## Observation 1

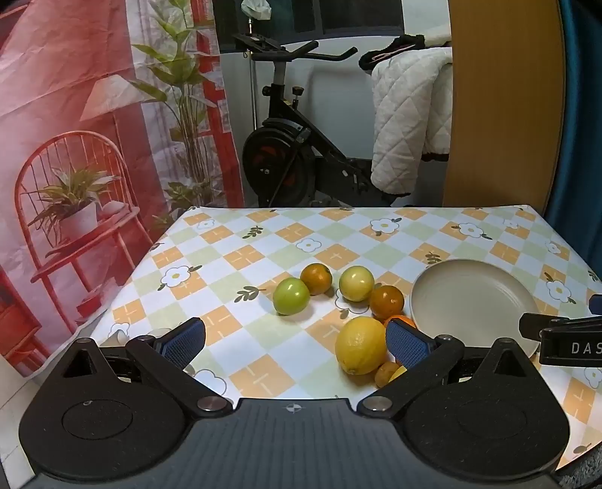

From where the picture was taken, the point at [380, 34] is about 1031 mm away.
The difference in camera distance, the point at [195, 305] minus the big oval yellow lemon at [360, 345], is 134 mm.
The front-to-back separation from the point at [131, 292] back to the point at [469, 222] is 78 mm.
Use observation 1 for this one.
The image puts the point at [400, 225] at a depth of 522 mm.
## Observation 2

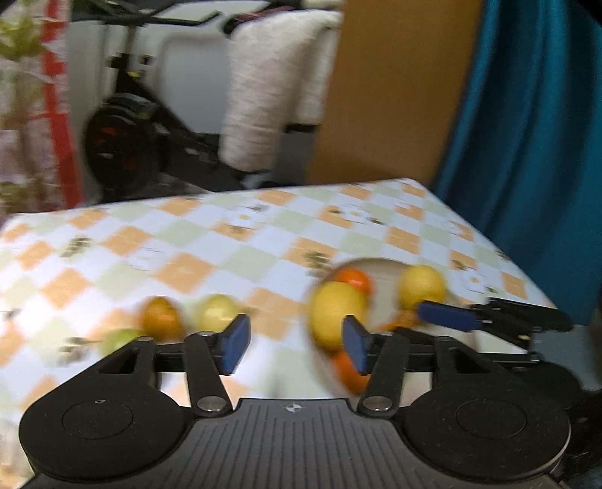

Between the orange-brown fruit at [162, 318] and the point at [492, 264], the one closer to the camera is the orange-brown fruit at [162, 318].
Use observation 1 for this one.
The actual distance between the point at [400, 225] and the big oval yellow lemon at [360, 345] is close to 331 mm.
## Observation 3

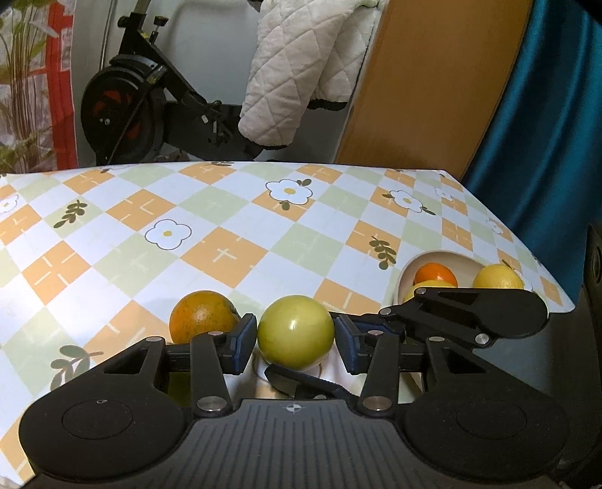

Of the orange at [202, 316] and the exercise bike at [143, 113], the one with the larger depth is the exercise bike.
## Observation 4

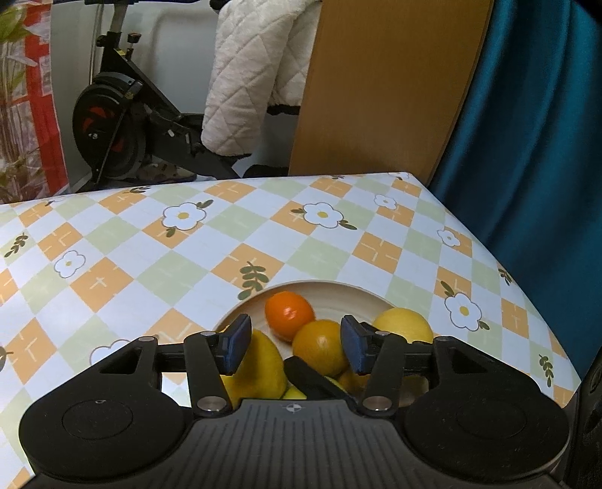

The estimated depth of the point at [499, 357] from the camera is 247 mm.
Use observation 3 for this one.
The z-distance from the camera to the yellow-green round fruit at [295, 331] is 143 mm.
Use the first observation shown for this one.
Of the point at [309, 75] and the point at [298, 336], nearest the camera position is the point at [298, 336].
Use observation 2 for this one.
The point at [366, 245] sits 394 mm from the camera.
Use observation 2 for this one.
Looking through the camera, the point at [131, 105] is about 861 mm away.
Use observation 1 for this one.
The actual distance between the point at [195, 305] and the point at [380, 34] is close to 1442 mm.
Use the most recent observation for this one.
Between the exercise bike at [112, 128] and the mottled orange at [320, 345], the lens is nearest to the mottled orange.
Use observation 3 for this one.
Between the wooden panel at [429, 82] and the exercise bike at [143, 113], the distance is 960 mm.
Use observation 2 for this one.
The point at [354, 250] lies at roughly 382 mm from the camera.
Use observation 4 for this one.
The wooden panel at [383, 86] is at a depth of 454 mm.
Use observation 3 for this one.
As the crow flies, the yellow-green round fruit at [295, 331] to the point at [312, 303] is 21 mm.
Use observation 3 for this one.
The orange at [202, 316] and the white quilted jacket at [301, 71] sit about 654 mm from each other.
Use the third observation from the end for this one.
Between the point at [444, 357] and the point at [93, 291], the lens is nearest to the point at [444, 357].
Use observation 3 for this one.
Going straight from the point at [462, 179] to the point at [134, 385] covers 758 mm.
